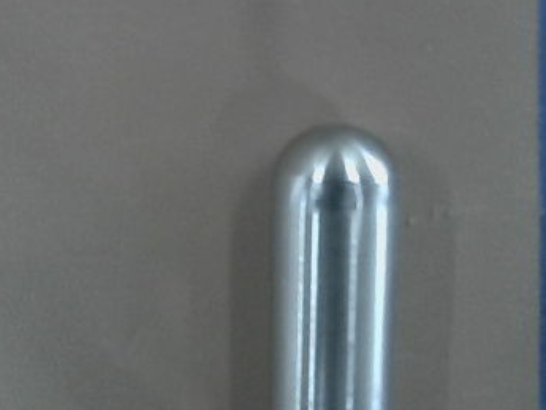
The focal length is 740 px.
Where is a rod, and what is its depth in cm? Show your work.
Pixel: (334, 309)
Edges: (275, 326), (389, 329)
Span in pixels = sqrt((389 - 275)^2 + (329 - 326)^2) = 114 px
Physical span: about 2.4 cm
Distance from the camera = focal length * physical span / span in pixels = 740 * 2.4 / 114 = 15.6 cm
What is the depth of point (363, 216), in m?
0.150
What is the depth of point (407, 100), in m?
0.151
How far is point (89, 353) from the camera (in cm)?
16.1
